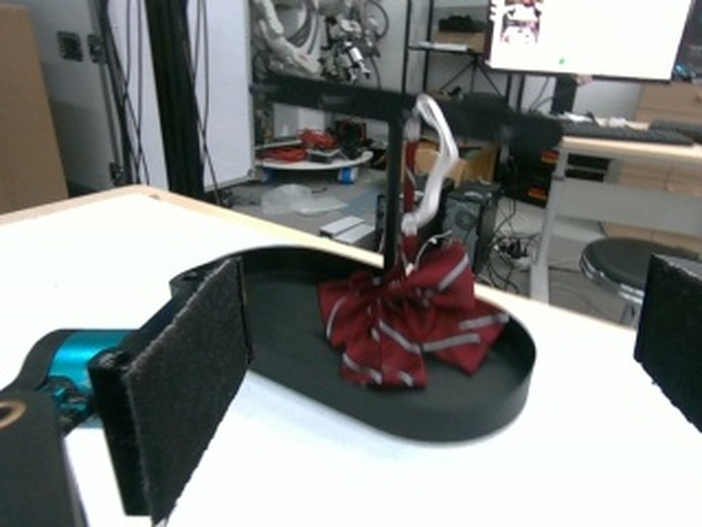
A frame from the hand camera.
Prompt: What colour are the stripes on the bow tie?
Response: The stripes on the bow tie are light grey.

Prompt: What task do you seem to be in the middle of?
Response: I seem to be handling a bow tie at a black stand, either hanging it up or taking it off.

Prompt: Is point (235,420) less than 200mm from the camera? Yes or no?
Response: No

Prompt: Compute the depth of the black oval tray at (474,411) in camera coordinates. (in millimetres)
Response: 284mm

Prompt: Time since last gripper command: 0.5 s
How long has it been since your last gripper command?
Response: It has been 0.5 s since my last gripper command.

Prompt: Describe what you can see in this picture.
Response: Between two dark gripper pads, a striped bow tie hangs by its band from a black stand with an oval tray on a white table, with a cluttered lab behind it.

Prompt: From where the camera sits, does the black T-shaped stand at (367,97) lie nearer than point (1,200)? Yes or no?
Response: Yes

